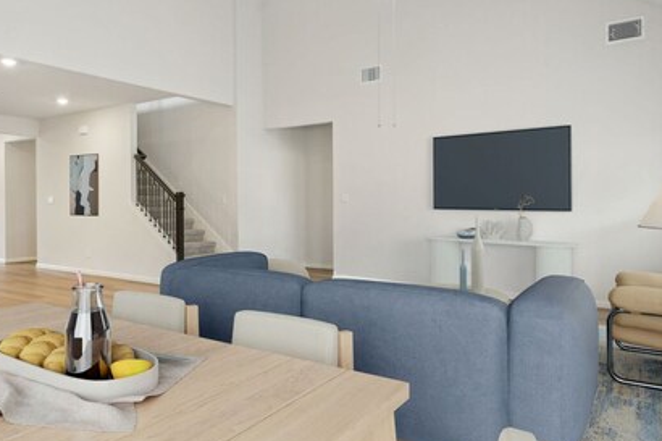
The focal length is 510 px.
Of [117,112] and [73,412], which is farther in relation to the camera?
[117,112]

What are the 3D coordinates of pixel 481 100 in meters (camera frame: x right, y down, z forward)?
(1.80, -1.45, 6.26)

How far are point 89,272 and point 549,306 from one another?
25.0ft

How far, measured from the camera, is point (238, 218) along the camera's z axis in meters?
7.46

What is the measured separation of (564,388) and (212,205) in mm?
6456

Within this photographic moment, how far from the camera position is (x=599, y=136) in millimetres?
5656

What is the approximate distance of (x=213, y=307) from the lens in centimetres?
292

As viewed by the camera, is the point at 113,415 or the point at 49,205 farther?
the point at 49,205

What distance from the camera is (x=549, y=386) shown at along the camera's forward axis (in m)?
2.12

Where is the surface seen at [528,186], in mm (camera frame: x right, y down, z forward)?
(2230, -401, 6041)

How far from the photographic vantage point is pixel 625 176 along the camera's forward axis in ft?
18.3

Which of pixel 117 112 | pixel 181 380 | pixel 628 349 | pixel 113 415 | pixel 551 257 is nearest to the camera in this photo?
pixel 113 415

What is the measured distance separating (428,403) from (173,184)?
705 cm

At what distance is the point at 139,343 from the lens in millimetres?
1586

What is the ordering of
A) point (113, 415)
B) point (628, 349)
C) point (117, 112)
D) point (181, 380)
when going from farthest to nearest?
point (117, 112), point (628, 349), point (181, 380), point (113, 415)

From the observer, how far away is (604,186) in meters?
5.66

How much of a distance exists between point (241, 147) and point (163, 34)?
1.95 metres

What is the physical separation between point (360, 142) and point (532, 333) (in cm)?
522

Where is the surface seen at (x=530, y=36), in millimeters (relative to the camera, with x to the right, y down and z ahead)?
(2258, -2112, 5944)

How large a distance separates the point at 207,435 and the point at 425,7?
6533mm

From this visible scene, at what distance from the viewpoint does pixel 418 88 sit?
262 inches

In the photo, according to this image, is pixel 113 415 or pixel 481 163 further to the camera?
pixel 481 163

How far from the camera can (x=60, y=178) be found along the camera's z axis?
8.42 m
